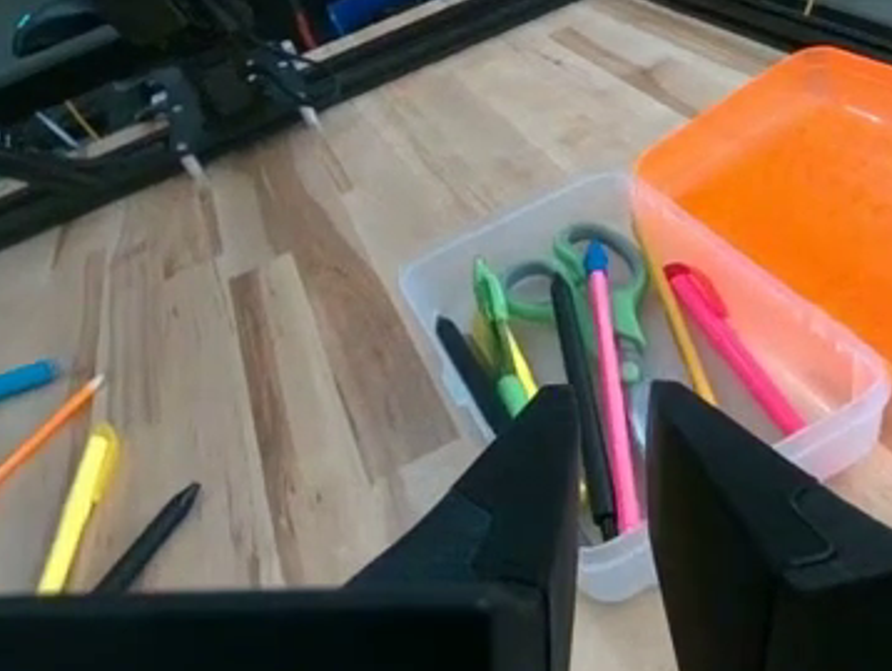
Operator: Would it be wrong to say the black pen near 145,550 is in the right half of the picture?
Robot: yes
Operator: Which half of the picture (left or right) would you mask so that the black pen near 145,550 disappears?
Robot: left
